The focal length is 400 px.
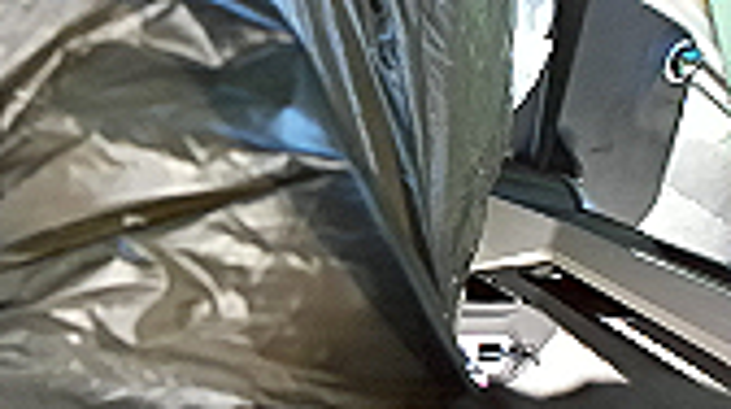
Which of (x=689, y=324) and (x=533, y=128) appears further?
(x=533, y=128)

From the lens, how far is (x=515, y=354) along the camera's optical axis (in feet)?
1.787

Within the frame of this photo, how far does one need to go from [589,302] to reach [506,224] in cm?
8.0

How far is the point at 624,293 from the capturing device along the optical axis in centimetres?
23.7

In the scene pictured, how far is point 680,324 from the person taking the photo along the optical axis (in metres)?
0.210

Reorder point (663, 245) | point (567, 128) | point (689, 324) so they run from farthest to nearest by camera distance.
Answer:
point (567, 128), point (663, 245), point (689, 324)

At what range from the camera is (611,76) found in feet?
1.655

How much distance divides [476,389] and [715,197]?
137.3 cm

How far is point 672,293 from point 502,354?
0.354 metres

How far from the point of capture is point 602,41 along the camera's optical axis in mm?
491

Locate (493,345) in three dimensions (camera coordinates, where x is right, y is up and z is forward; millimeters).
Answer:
(172, -190, 527)

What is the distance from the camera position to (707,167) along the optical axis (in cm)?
105.6

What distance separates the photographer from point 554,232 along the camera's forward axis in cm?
28.6

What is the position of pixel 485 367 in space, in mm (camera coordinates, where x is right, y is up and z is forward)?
(161, -220, 529)

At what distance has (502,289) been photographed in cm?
31.7

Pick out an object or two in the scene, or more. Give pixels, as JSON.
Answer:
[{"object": "trash bag", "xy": [154, 271]}]

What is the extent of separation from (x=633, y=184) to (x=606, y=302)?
37.4 centimetres

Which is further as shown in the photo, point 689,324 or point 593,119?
point 593,119
